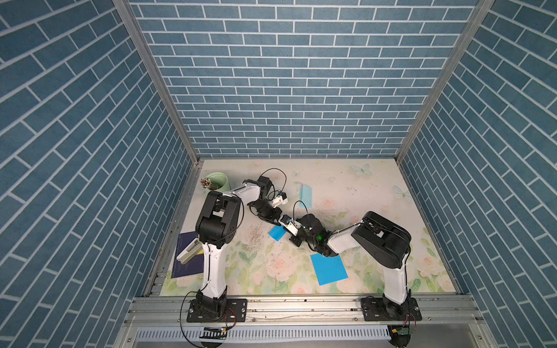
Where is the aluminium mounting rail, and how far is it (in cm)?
(261, 311), 76.2 cm
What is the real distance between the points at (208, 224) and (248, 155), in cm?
74.4
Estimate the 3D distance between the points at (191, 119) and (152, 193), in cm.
41.0
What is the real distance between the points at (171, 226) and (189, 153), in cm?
41.6
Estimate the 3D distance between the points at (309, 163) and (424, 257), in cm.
69.3
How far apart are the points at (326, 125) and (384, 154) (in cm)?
43.2
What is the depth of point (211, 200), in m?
0.58
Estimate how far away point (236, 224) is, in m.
0.60
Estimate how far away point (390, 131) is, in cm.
113.1
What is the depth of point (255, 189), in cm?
73.9
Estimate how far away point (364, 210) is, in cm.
102.0
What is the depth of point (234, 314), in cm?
73.9
